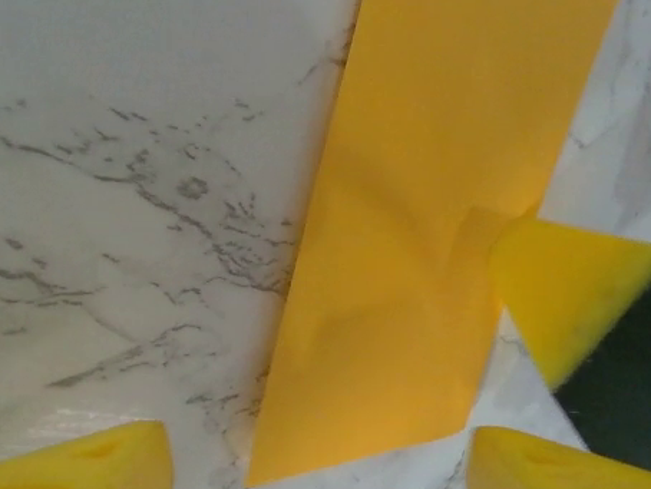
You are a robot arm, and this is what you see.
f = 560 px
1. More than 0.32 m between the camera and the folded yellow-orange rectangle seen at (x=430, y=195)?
no
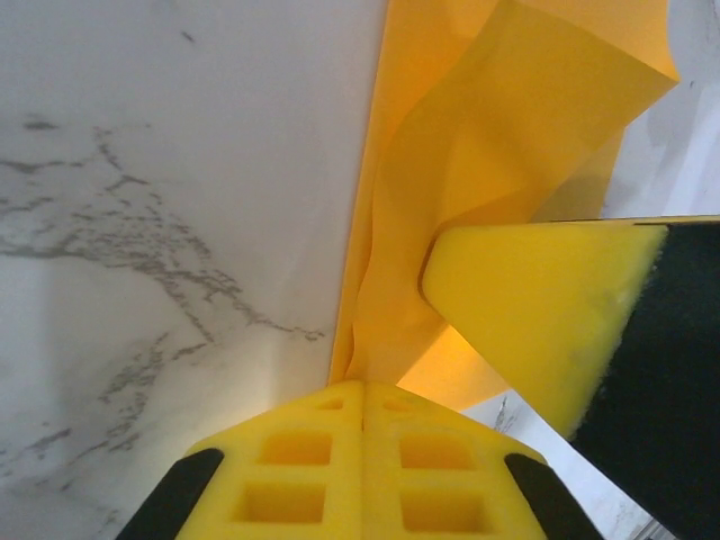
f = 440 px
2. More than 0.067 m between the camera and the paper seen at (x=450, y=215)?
yes
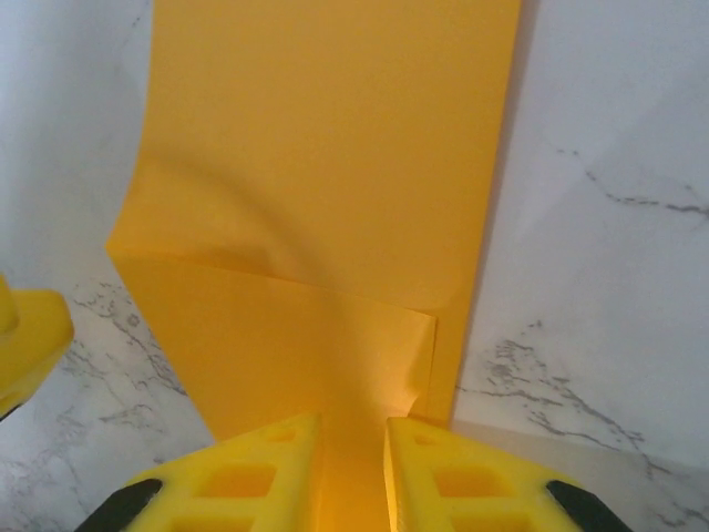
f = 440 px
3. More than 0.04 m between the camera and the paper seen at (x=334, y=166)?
yes
